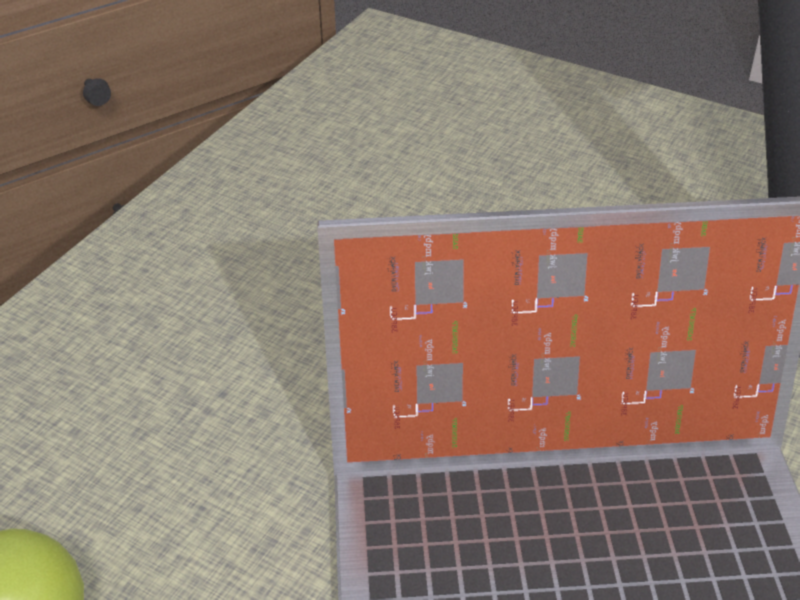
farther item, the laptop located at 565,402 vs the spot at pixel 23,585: laptop located at 565,402
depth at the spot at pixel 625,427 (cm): 73.2
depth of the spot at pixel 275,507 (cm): 73.1
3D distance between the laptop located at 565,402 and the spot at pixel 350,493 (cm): 15.1
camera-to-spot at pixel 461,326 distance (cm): 68.3
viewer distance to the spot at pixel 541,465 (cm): 74.0
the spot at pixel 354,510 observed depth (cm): 71.4
